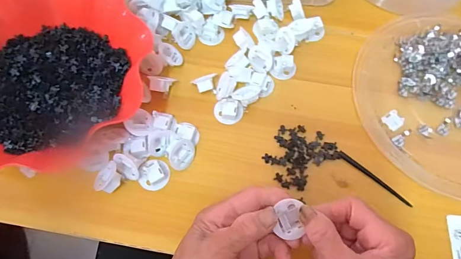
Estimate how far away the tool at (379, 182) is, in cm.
34.9
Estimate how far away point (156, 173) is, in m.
0.335
